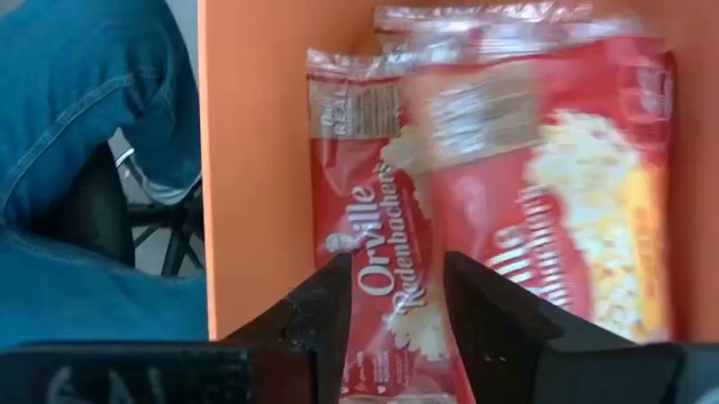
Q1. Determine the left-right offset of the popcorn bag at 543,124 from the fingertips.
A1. Right by 2.2in.

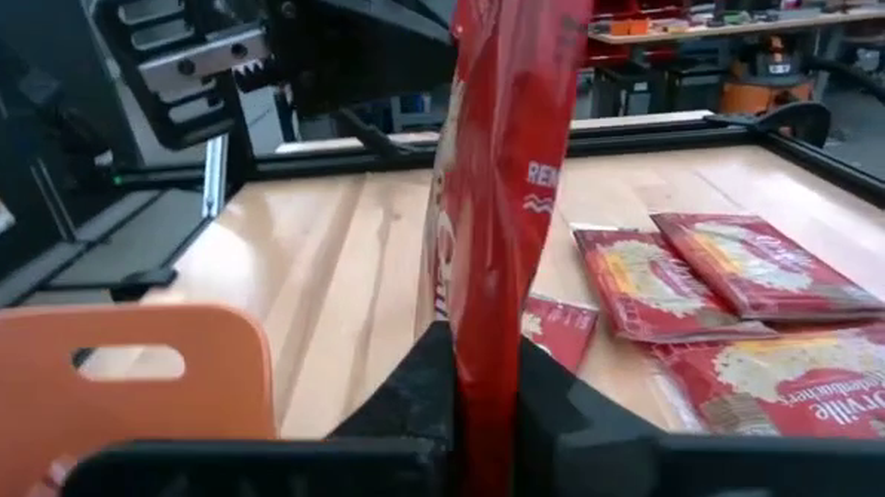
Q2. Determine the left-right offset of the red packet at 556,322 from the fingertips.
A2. Right by 3.7in.

